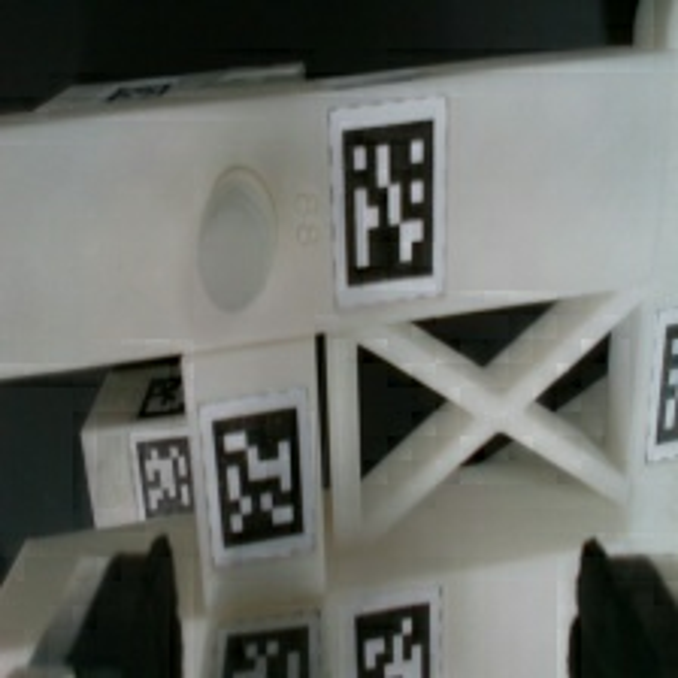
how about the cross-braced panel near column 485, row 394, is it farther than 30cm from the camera No.
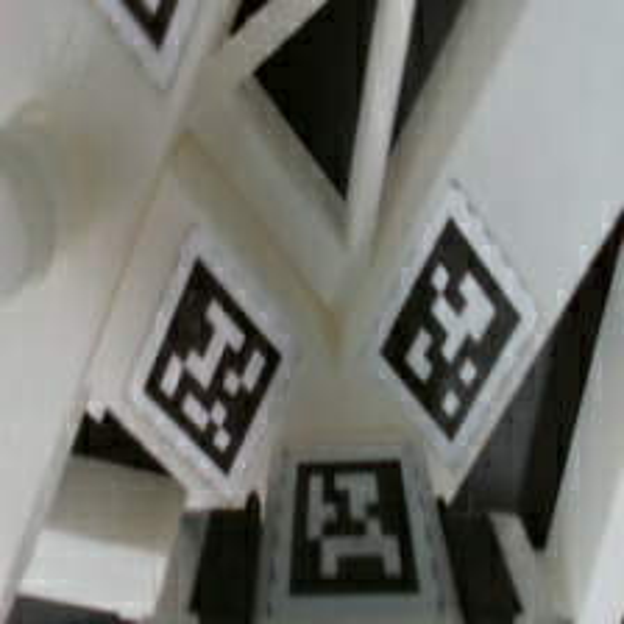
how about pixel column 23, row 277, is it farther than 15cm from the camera No.
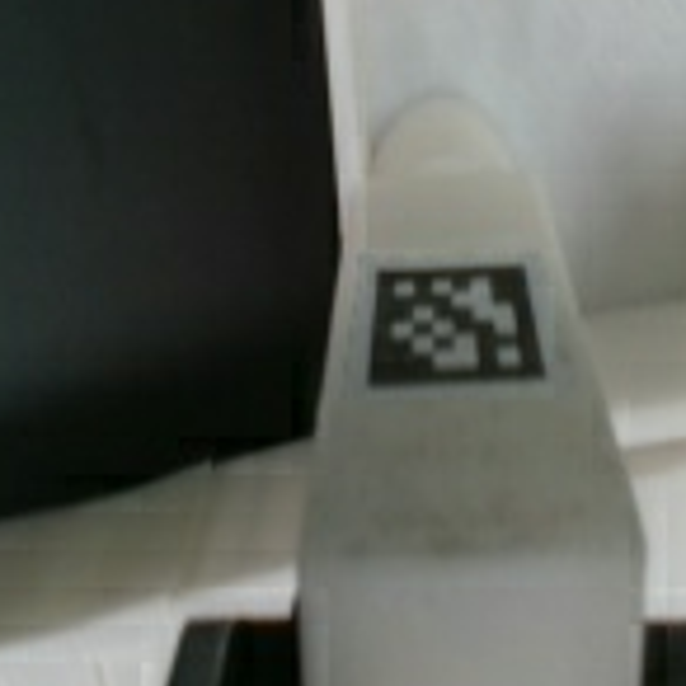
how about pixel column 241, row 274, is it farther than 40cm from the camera No.
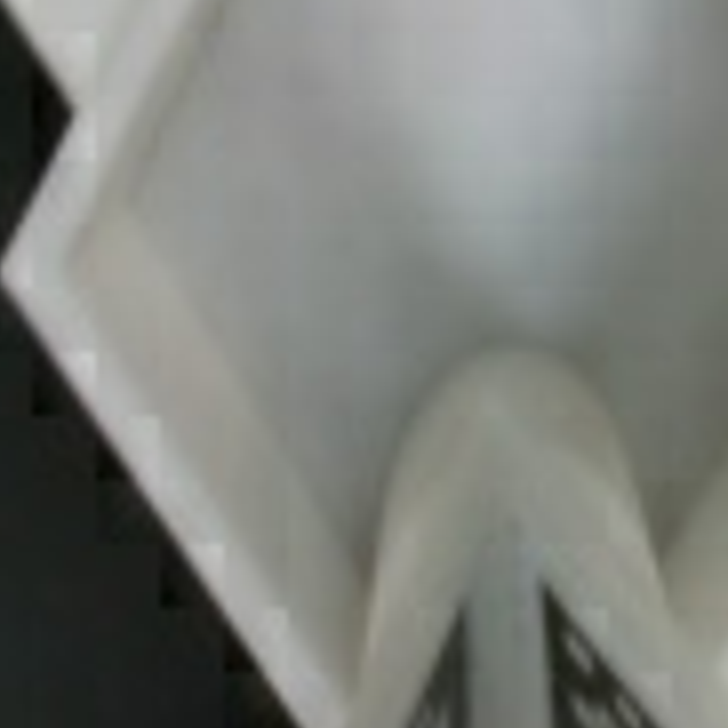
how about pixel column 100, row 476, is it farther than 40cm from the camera No.
